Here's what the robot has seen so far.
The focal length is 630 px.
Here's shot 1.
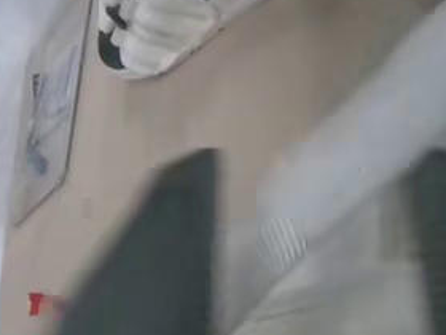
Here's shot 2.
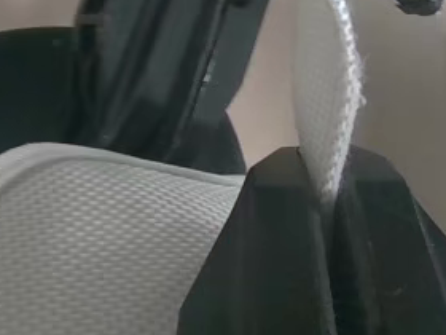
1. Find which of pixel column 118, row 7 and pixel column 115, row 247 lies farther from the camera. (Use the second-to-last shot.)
Pixel column 118, row 7.
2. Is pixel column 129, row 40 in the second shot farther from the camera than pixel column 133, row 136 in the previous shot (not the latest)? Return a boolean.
False
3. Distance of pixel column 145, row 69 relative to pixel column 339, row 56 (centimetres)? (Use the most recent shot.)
5.7 cm.
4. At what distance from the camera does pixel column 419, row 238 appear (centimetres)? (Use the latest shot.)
6.6 cm.
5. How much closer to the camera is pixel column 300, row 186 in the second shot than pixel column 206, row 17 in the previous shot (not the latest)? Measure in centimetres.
28.4 cm.
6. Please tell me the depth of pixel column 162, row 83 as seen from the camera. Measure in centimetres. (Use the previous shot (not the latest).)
45.4 cm.
